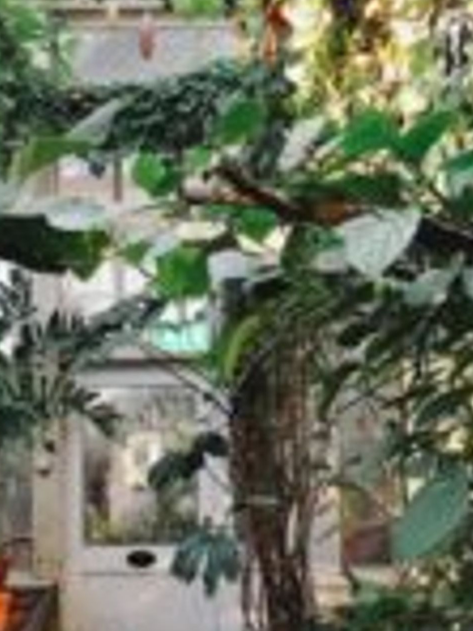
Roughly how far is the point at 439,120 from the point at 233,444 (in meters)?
4.32

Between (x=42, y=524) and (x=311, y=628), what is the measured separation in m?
2.05

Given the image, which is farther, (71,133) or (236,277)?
(71,133)

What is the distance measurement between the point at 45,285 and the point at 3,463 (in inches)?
44.9

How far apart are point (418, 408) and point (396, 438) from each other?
0.12 meters

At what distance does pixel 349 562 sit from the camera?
267 inches

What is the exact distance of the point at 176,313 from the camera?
633cm

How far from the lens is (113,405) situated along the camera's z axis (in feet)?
22.1

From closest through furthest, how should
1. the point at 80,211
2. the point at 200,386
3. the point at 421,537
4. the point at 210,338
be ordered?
the point at 421,537
the point at 80,211
the point at 210,338
the point at 200,386

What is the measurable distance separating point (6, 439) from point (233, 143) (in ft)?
13.1

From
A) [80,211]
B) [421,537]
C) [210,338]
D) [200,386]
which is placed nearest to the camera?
[421,537]

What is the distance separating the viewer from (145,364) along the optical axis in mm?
6837

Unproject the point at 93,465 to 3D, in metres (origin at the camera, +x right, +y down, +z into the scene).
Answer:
(-0.82, 0.87, 6.80)

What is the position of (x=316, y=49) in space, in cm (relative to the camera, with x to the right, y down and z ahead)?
(21, -72, 329)

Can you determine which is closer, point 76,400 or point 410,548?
point 410,548

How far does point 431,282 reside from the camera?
94 centimetres

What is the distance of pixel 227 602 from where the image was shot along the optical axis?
669cm

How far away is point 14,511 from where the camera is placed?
6.76 metres

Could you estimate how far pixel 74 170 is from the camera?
23.2 ft

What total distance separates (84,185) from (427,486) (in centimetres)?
613

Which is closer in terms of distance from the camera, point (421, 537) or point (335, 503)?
point (421, 537)

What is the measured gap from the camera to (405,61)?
3.08 m

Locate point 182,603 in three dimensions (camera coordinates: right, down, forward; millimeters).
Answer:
(-304, 1631, 6677)
